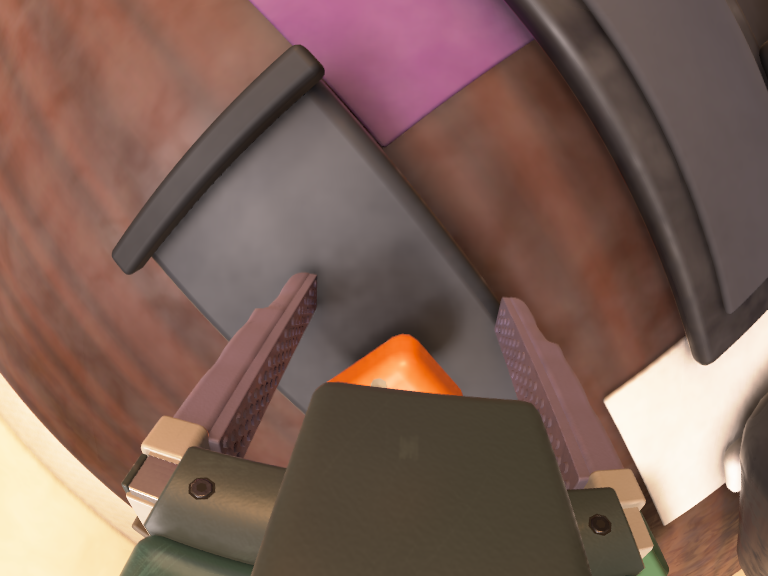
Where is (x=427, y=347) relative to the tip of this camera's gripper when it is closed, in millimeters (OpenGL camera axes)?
(10, -21, -10)

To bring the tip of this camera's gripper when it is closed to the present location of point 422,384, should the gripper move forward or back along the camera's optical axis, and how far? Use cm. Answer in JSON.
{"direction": "back", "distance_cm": 3.3}

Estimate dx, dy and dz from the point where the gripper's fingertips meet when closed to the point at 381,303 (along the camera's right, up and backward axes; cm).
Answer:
(-1.2, 0.0, -0.3)

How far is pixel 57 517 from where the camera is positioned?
1.42m

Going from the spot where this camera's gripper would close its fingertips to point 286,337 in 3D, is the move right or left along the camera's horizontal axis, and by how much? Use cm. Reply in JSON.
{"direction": "left", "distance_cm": 4.3}

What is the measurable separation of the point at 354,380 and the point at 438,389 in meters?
0.03

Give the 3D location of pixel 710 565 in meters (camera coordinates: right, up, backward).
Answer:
(0.573, -0.487, -0.373)

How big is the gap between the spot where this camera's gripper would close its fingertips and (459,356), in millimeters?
38

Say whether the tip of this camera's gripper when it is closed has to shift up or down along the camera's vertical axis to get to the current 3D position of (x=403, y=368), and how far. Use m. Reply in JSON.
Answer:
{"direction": "down", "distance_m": 0.022}

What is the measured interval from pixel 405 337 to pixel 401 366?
0.02 metres

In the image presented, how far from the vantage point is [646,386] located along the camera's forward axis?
0.22m

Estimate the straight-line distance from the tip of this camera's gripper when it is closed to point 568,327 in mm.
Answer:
107

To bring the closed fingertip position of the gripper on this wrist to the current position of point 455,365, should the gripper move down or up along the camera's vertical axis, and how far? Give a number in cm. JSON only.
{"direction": "down", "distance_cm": 3.1}

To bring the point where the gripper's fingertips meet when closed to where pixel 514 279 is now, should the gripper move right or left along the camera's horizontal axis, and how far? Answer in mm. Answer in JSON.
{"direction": "right", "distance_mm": 59}

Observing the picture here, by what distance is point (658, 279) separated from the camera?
0.639ft

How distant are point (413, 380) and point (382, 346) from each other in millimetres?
21

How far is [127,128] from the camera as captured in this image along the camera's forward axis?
0.17 meters

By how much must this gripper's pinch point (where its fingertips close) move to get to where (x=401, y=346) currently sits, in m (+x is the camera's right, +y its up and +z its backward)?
(-0.004, -0.015, 0.028)

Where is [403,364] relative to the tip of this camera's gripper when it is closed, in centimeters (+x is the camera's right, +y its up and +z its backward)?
(-0.4, -2.0, 3.5)

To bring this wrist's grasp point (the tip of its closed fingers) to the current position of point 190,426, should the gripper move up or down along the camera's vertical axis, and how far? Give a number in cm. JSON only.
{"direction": "down", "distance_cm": 2.4}
